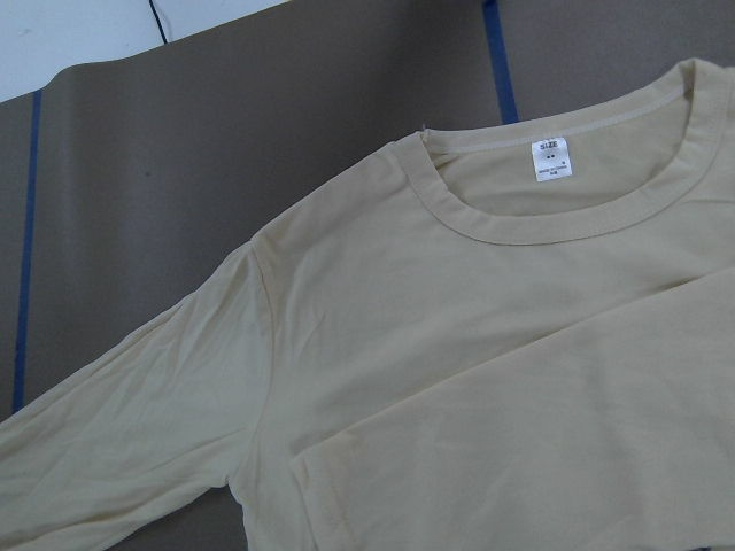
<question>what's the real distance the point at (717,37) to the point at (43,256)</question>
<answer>approx 19.8 inches</answer>
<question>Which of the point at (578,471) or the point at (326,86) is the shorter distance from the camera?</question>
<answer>The nearer one is the point at (578,471).</answer>
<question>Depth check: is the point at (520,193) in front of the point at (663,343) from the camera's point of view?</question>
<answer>no</answer>
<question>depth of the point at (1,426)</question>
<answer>The camera is 15.8 inches from the point at (1,426).</answer>
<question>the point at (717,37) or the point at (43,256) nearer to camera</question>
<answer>The point at (717,37), by the look of it.</answer>
